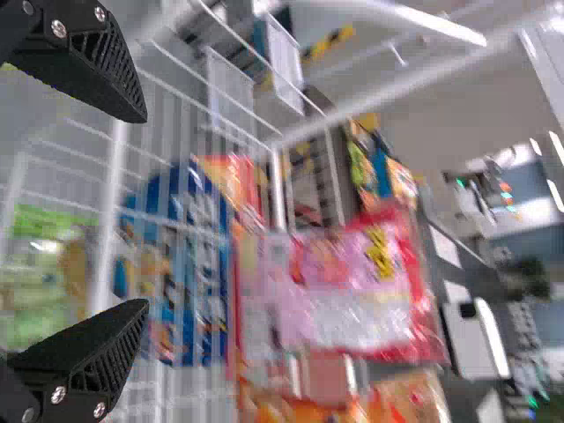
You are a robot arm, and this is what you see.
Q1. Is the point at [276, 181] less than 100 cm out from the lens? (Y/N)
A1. Y

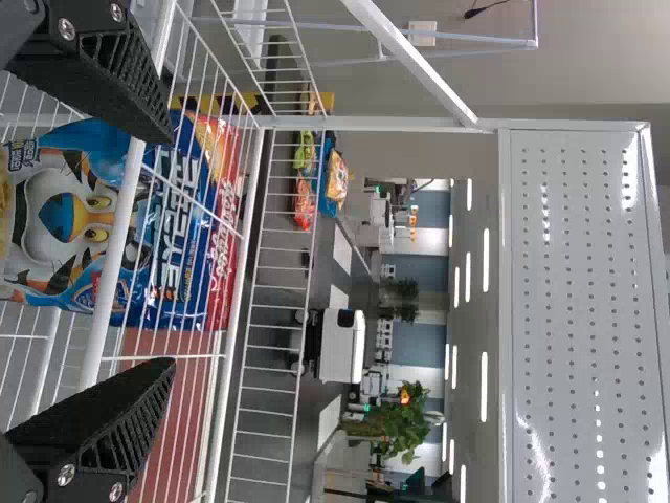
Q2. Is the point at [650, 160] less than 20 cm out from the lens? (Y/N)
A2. N

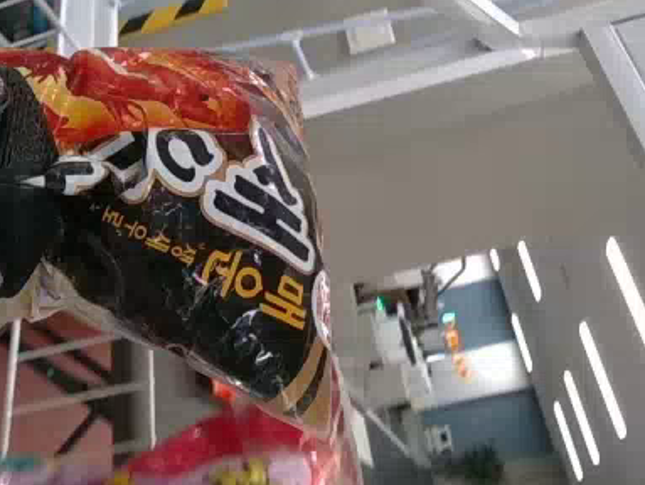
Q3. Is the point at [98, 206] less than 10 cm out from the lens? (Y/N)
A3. N

